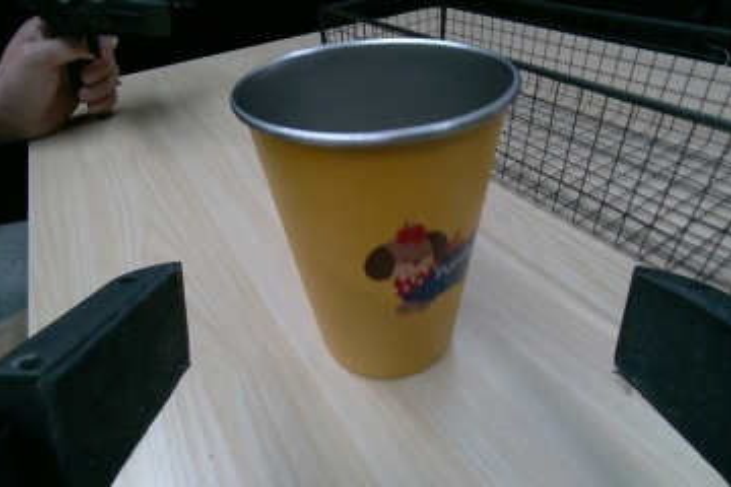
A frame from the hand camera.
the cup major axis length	10.9 cm
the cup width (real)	6.8 cm
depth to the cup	18.0 cm
